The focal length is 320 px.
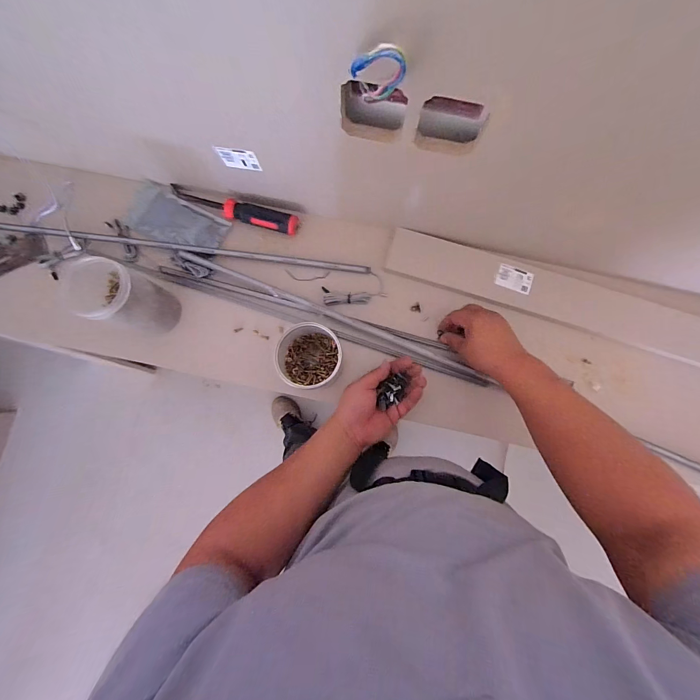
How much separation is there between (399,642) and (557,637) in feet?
0.334

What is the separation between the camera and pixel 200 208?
0.602 meters

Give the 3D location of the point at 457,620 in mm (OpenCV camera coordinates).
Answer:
(76, 192, 228)

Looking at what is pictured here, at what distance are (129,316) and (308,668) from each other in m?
0.484

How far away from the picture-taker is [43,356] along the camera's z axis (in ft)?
2.680

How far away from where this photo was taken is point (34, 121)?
54.3cm

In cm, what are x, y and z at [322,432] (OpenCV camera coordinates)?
(-4.1, 12.2, 47.9)

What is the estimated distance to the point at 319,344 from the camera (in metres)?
0.558

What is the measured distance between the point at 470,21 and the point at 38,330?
3.614ft

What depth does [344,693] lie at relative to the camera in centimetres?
19.0

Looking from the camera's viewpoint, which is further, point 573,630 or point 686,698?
point 573,630

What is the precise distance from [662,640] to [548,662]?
0.274 feet

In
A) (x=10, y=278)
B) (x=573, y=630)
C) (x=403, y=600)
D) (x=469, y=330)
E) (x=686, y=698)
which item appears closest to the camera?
(x=686, y=698)

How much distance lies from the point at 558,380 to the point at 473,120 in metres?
0.335

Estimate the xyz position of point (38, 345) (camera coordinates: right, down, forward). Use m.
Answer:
(-0.753, -0.010, 0.778)

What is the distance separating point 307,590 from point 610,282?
735 millimetres

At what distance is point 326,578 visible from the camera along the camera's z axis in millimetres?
278

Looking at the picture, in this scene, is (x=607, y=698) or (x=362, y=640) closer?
(x=607, y=698)

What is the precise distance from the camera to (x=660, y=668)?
18.6 centimetres

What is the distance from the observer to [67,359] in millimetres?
873

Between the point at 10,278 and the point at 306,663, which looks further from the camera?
the point at 10,278

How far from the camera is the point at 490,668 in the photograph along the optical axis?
195 millimetres

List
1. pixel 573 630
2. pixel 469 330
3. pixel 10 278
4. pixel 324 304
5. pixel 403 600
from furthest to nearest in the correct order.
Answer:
pixel 10 278, pixel 324 304, pixel 469 330, pixel 403 600, pixel 573 630
